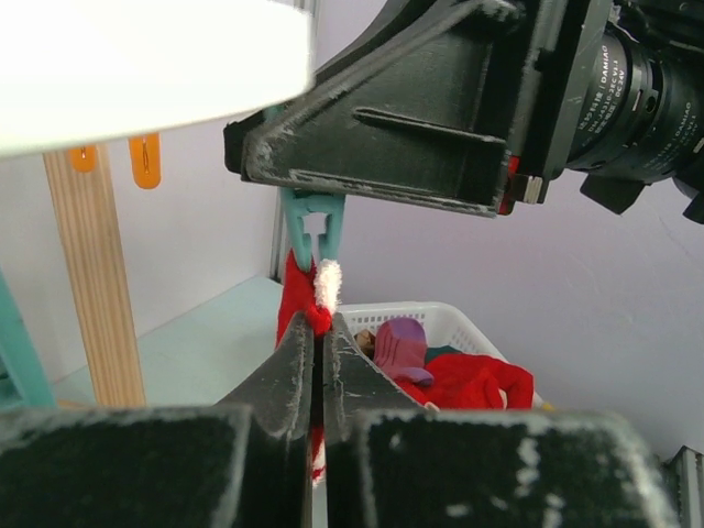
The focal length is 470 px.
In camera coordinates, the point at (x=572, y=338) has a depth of 28.8 in.
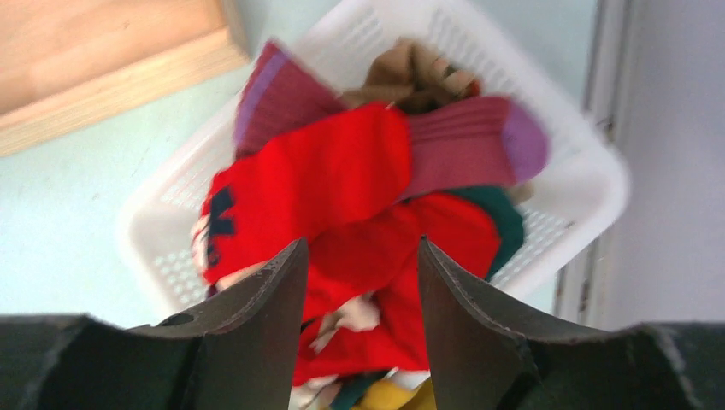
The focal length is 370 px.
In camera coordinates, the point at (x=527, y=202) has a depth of 13.7 in.
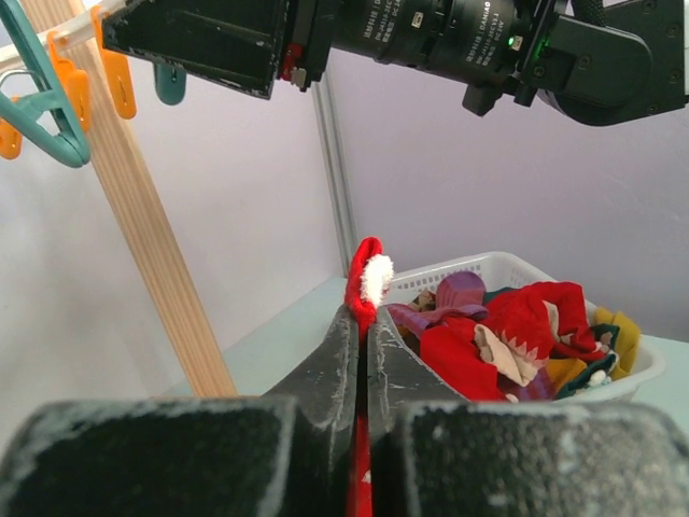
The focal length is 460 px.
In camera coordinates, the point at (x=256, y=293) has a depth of 33.1 in.
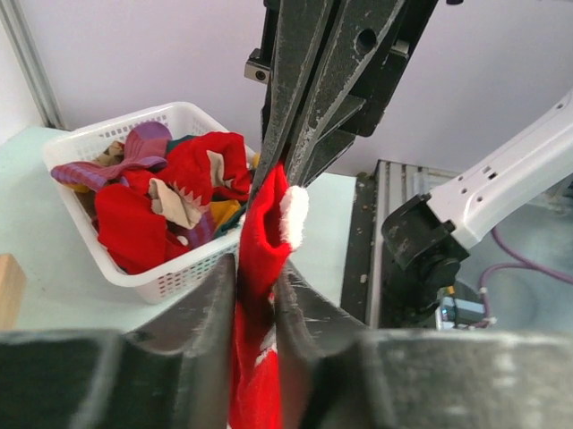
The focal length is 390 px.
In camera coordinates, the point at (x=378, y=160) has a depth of 30.2 in.
